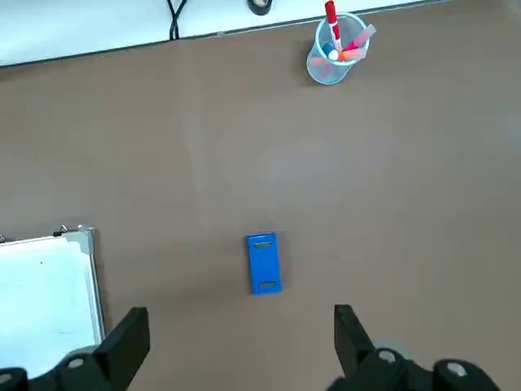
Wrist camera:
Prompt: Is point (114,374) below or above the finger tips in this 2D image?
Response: Point (114,374) appears below the finger tips in the 2D image.

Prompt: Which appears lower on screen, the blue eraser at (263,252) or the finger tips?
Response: In the photo, the finger tips appear lower than the blue eraser at (263,252).

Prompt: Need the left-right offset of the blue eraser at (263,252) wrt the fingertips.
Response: Just about 1.0 centimeters right.

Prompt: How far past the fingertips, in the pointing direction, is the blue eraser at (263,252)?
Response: Around 40.6 centimeters forward.

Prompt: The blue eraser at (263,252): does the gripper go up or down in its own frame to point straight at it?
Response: Move down.

